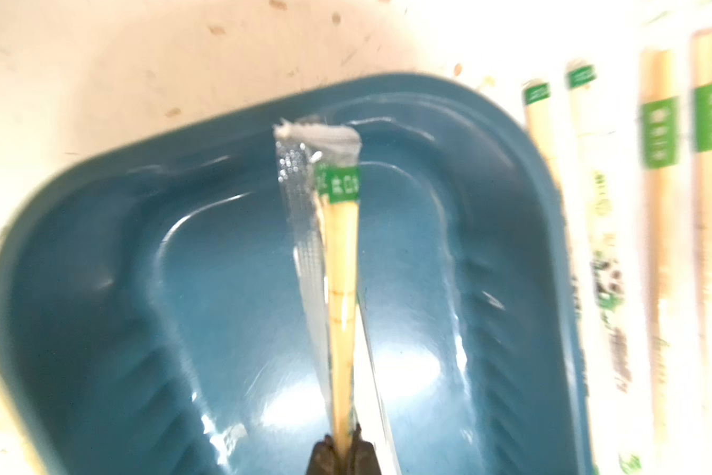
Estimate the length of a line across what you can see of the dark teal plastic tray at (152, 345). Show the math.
Actual span ≈ 16.8 cm
Edge pixels: (3, 373), (574, 318)
Span in pixels = √((574 - 3)² + (373 - 318)²) = 574 px
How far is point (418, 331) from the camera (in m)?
0.17
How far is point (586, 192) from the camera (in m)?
0.16
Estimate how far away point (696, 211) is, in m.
0.17
